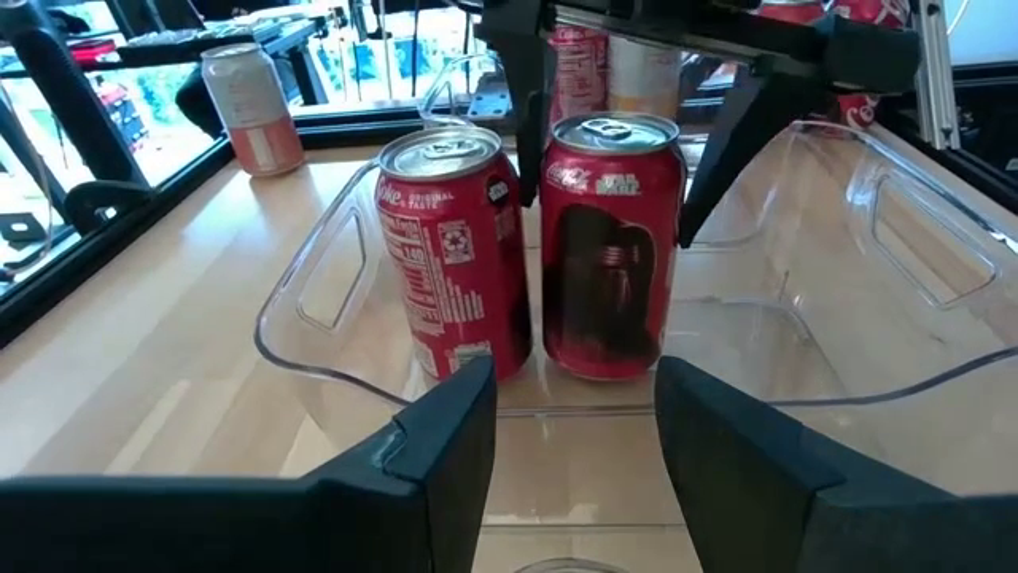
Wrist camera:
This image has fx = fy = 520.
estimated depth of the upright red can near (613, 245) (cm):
21.5
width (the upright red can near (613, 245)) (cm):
5.7
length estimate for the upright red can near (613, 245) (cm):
12.2
